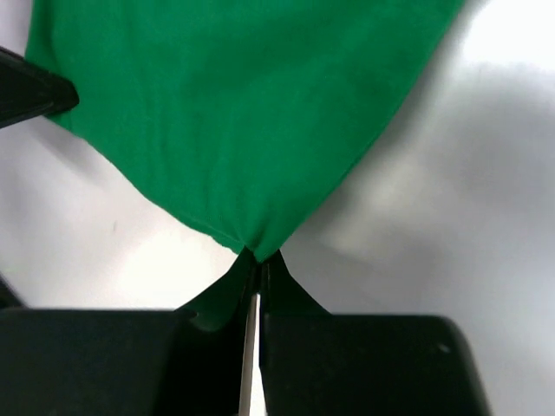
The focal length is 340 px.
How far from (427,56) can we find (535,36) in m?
0.03

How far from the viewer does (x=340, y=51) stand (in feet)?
0.41

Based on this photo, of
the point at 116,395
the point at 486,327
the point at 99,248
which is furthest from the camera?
the point at 99,248

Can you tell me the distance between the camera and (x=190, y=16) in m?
0.15

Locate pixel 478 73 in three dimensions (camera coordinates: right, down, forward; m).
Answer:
(0.066, -0.046, 0.110)

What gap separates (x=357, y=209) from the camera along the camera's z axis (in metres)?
0.15

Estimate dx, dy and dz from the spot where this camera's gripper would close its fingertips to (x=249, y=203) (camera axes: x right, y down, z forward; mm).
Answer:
(-7, -21, 4)

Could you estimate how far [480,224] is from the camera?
122 millimetres

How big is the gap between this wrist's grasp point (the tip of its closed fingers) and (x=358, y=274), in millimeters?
45

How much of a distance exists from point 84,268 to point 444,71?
0.996ft

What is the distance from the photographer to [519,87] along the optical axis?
0.346ft

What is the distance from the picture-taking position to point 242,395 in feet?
0.24

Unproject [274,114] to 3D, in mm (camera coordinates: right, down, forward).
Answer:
(-1, -42, 145)

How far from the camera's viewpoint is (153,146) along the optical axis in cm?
18.5

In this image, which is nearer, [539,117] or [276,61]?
[539,117]

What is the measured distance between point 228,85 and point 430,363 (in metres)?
0.15

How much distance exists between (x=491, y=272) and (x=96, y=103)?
217mm

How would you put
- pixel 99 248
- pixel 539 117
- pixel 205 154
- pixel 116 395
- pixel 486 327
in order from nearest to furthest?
pixel 116 395
pixel 539 117
pixel 486 327
pixel 205 154
pixel 99 248

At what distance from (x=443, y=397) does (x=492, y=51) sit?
0.12 meters

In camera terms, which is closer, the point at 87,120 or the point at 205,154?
the point at 205,154

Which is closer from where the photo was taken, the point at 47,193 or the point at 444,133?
the point at 444,133

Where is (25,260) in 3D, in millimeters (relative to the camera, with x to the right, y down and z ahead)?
(-270, 51, 360)

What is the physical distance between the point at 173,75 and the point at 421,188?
127 millimetres

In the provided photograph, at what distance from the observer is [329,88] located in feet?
0.43

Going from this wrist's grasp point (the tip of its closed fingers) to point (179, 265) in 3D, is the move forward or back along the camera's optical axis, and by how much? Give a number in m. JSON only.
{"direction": "forward", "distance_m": 0.072}

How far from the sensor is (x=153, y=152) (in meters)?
0.19

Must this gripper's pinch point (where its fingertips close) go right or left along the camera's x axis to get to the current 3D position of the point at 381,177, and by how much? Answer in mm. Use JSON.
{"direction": "right", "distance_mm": 48}
